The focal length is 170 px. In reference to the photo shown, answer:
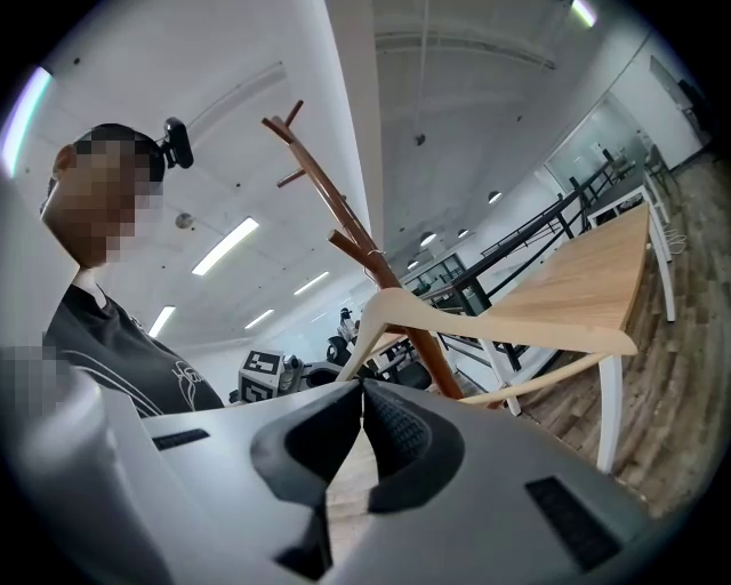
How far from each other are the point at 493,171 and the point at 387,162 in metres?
3.286

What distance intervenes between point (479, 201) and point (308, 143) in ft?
16.223

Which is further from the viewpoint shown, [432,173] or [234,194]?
[432,173]

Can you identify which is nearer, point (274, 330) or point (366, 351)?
point (366, 351)

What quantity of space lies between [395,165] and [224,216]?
2806mm

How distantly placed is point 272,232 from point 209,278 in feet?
5.691

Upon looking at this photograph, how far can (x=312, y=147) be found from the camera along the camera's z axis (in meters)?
1.900

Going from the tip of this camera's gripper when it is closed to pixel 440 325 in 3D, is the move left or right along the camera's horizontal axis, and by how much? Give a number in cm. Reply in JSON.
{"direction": "right", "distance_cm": 8.7}

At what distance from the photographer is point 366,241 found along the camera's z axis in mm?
276

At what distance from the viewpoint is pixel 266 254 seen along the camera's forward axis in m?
3.333

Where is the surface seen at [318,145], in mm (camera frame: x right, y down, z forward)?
(-646, -2007, 1890)

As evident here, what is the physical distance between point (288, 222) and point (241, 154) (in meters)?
1.455

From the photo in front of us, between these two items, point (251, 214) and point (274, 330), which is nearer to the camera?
point (251, 214)

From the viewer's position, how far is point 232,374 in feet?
13.604

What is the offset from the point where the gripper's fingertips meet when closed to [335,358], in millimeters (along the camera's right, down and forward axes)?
(-236, 472, 1218)

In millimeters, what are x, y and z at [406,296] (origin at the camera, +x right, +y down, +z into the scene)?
(49, 5, 206)

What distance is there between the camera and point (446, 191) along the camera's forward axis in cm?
345.5

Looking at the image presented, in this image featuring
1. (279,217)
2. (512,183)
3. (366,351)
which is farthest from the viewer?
(512,183)

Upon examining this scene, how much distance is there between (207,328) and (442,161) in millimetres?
7429

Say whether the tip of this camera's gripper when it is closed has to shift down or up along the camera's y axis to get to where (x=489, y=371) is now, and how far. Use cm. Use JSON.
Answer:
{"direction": "down", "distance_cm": 65.0}

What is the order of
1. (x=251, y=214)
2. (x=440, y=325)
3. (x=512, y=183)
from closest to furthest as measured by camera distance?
(x=440, y=325) < (x=251, y=214) < (x=512, y=183)

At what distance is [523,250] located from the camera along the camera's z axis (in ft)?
14.447

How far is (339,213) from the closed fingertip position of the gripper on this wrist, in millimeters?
269

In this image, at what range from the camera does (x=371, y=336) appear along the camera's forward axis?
9.11 inches

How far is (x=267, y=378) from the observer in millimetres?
220

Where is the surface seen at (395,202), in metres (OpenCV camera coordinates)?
(0.620, -1.850, 3.283)

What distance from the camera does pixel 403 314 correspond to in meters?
0.204
